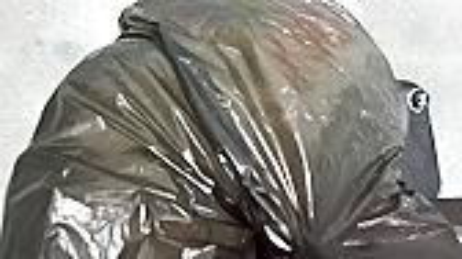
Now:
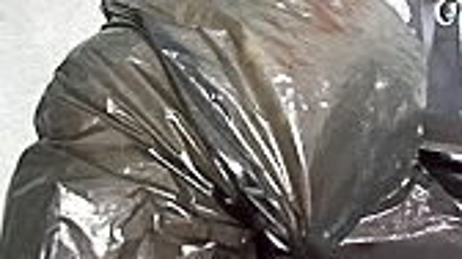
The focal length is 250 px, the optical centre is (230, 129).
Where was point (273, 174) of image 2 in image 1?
moved
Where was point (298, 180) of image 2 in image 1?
moved
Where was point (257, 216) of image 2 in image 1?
moved
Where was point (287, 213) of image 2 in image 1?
moved
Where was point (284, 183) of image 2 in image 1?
moved
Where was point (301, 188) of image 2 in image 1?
moved
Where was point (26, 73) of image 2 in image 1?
[8, 145]
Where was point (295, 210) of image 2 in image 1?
moved
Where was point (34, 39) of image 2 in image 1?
[21, 112]
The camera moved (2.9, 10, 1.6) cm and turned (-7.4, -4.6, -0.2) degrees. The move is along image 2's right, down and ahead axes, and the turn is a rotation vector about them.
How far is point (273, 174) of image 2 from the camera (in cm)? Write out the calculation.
Same point in image 1: it moved, so can't triangulate
Depth by eye ≈ 11.1 cm
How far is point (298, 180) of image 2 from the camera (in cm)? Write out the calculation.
Same point in image 1: it moved, so can't triangulate
Depth by eye ≈ 11.1 cm
